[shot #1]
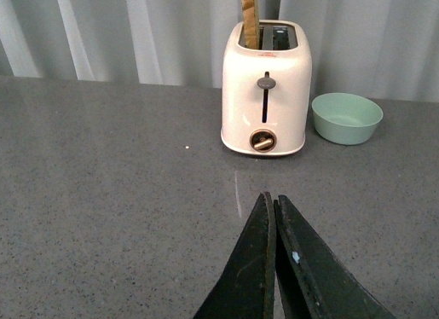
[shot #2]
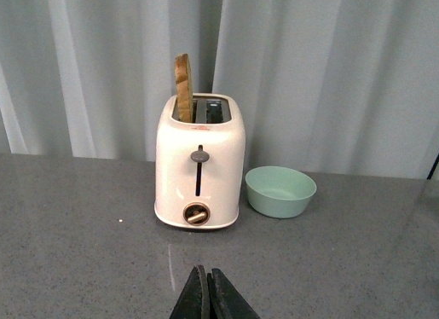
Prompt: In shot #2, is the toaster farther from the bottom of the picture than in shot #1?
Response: no

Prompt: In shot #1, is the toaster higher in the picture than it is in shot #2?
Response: yes

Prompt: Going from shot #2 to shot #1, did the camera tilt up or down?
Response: down

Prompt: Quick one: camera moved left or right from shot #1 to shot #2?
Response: right

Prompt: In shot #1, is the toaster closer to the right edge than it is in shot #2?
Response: yes

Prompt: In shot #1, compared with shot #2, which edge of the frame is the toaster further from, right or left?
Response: left

